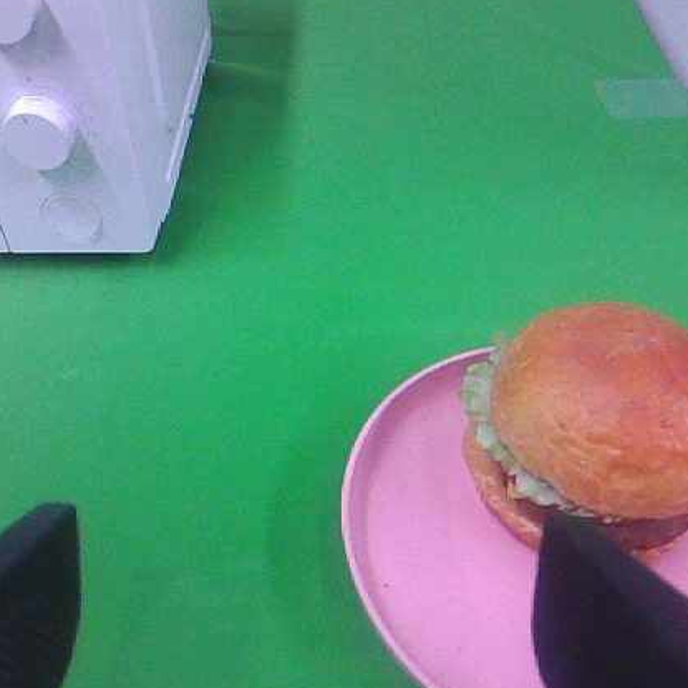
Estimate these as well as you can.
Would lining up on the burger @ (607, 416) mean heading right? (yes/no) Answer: Yes.
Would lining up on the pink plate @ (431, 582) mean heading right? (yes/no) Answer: Yes.
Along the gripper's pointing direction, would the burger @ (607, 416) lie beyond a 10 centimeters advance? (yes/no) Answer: Yes.
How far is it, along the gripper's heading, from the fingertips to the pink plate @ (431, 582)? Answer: Approximately 0.220 meters.
